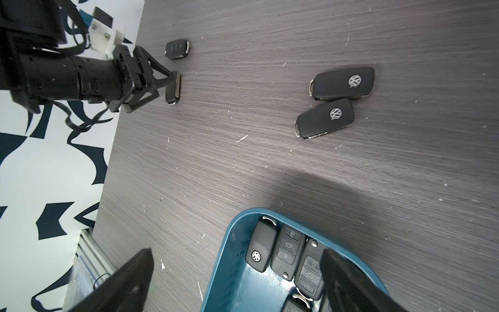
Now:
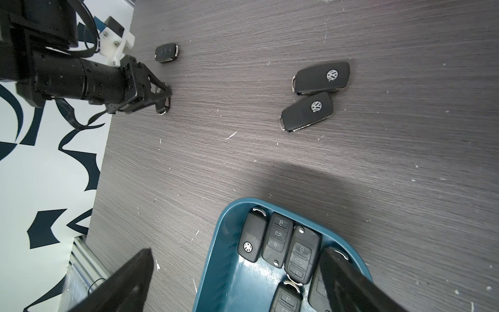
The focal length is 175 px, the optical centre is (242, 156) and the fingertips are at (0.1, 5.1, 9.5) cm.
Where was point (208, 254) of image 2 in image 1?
[216, 261]
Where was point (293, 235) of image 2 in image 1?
[305, 249]
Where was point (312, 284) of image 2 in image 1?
[324, 300]
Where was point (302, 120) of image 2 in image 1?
[319, 127]
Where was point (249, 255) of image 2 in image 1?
[257, 264]
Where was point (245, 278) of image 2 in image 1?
[252, 286]
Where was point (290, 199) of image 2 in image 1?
[302, 209]
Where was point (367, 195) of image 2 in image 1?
[387, 211]
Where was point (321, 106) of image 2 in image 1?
[341, 114]
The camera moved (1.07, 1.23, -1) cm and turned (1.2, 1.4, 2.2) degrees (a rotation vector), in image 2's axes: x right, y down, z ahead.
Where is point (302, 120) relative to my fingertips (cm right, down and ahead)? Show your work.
Same point in image 1: (319, 127)
Lens distortion: small
Corrected for the turn = (319, 127) rotated by (-1.2, -1.4, -2.2) degrees = (313, 128)
Disparity in x = 313 − 302 = 11 px
Pixels from centre = 313 − 242 = 71 px
Depth = (focal length × move right − pixels from centre × move ahead) ÷ disparity = (175 × 1.07 − 71 × (-1)) ÷ 11 = (187.25 − (-71)) ÷ 11 = 258.25 ÷ 11 = 23.5 cm
Right of the camera ≈ 8.1 cm
Down from the camera ≈ -4.6 cm
From the fingertips = (right, down, depth) − fingertips = (8.1, -4.6, 23.5) − (0.1, 5.1, 9.5) = (8.0, -9.7, 14.0) cm
Between the fingers? no
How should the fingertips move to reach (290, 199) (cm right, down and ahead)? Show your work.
Same point in image 1: (302, 209)
Lens distortion: small
Corrected for the turn = (302, 209) rotated by (-1.2, -1.4, -2.2) degrees = (300, 210)
Disparity in y = 210 − 199 = 11 px
Pixels from centre = 210 − 156 = 54 px
Depth = (focal length × move down − pixels from centre × move ahead) ÷ disparity = (175 × 1.23 − 54 × (-1)) ÷ 11 = (215.25 − (-54)) ÷ 11 = 269.25 ÷ 11 = 24.5 cm
Right of the camera ≈ 6.7 cm
Down from the camera ≈ 5.6 cm
From the fingertips = (right, down, depth) − fingertips = (6.7, 5.6, 24.5) − (0.1, 5.1, 9.5) = (6.6, 0.5, 15.0) cm
Between the fingers? no
